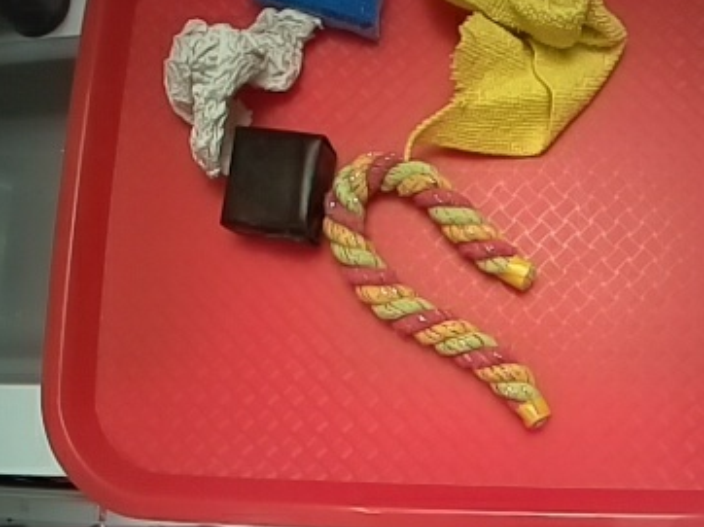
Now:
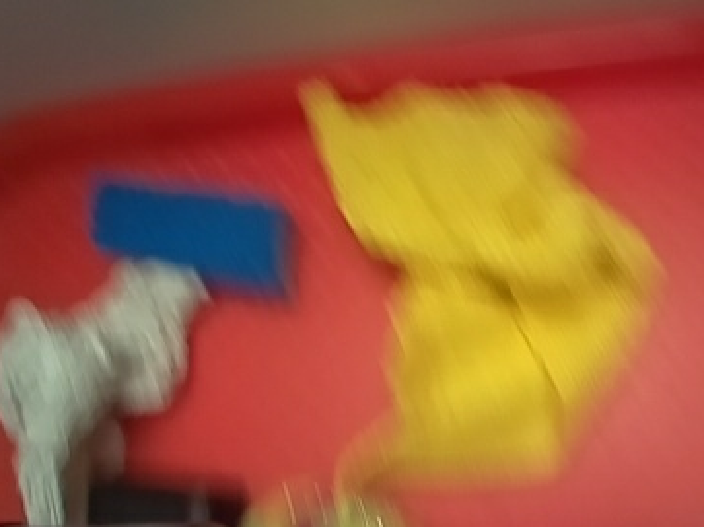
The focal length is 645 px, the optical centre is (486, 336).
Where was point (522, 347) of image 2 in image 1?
[532, 74]
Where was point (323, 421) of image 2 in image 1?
[394, 110]
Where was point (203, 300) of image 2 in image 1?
[317, 26]
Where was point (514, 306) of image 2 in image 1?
[530, 49]
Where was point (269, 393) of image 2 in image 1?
[358, 90]
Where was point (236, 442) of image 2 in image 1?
[332, 118]
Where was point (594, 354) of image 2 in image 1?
[578, 83]
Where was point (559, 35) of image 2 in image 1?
out of view
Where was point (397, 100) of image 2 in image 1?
out of view
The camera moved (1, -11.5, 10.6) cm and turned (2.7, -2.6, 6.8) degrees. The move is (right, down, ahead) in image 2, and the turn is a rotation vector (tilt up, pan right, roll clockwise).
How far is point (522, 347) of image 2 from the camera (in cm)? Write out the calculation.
Match in image 1: (532, 74)
Lens distortion: small
Without the rotation = (532, 74) rotated by (-2.7, 2.6, -6.8) degrees = (531, 103)
Disparity in y = 103 - 347 = -244 px
Pixels from centre = 103 - 336 = -233 px
Depth = (focal length * move down - pixels from centre * move ahead) / disparity = (645 * (-11.5) - (-233) * 10.6) / (-244) = (-7417.5 - (-2469.8)) / (-244) = -4947.7 / (-244) = 20.3 cm
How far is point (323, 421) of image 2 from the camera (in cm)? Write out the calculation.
Match in image 1: (394, 110)
Lens distortion: small
Without the rotation = (394, 110) rotated by (-2.7, 2.6, -6.8) degrees = (401, 155)
Disparity in y = 155 - 421 = -266 px
Pixels from centre = 155 - 336 = -181 px
Depth = (focal length * move down - pixels from centre * move ahead) / disparity = (645 * (-11.5) - (-181) * 10.6) / (-266) = (-7417.5 - (-1918.6)) / (-266) = -5498.9 / (-266) = 20.7 cm
